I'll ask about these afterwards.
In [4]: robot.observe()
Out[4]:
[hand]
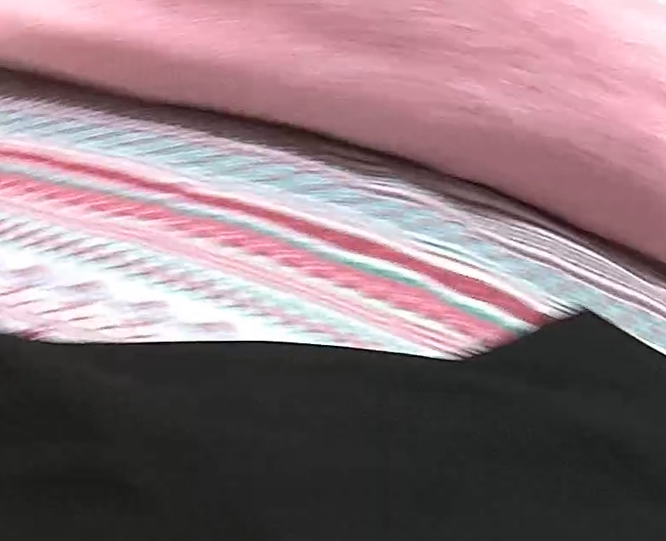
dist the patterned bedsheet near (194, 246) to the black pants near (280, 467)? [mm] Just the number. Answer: 132
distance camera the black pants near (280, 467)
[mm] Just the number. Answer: 200
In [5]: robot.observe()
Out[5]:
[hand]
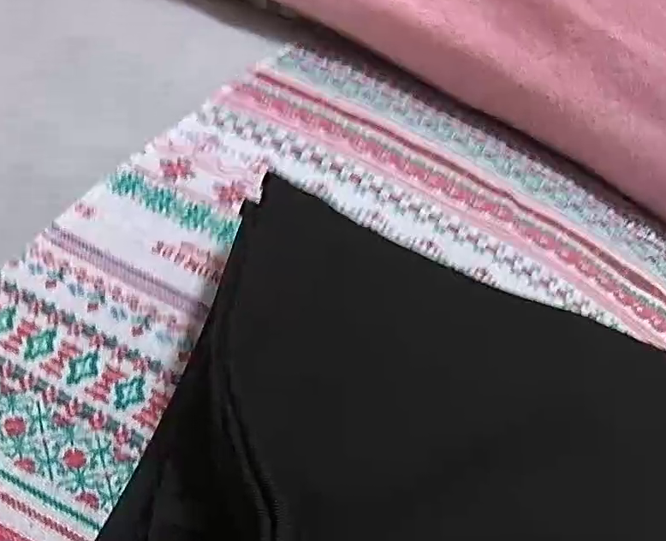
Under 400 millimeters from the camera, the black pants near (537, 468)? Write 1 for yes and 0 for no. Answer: 1
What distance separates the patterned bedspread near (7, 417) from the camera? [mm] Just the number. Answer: 173
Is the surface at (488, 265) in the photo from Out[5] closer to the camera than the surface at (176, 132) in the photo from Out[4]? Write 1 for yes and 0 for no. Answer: 1
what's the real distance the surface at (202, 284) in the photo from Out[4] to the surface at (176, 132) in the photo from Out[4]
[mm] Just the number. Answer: 139
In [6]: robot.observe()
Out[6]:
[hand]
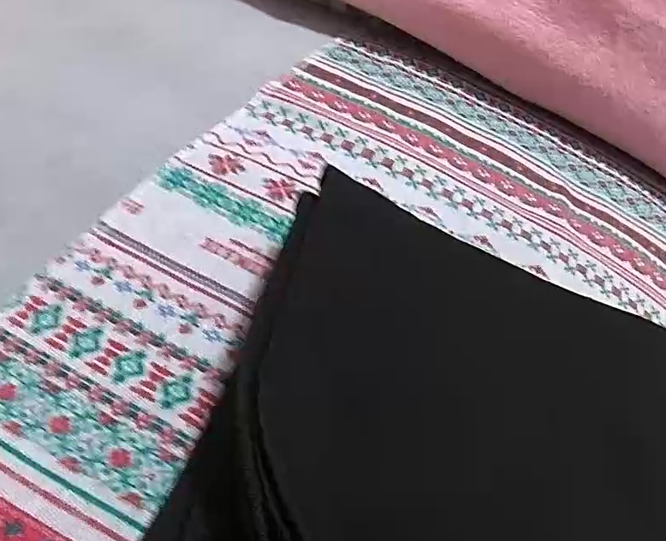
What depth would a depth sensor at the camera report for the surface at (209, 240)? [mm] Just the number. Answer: 250
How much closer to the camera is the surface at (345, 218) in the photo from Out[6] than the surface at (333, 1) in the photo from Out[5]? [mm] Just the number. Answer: 161
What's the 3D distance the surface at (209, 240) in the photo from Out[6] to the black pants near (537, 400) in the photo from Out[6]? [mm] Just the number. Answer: 137
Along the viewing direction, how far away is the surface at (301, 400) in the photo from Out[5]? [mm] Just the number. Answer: 182
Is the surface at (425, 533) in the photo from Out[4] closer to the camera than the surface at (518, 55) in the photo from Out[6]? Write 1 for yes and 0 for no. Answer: 1
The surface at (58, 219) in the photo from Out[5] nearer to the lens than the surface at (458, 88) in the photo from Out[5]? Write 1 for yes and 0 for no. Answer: 1
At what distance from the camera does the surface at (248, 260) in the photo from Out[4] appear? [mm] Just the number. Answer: 298
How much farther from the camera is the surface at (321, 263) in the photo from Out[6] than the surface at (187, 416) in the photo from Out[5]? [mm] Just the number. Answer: 47
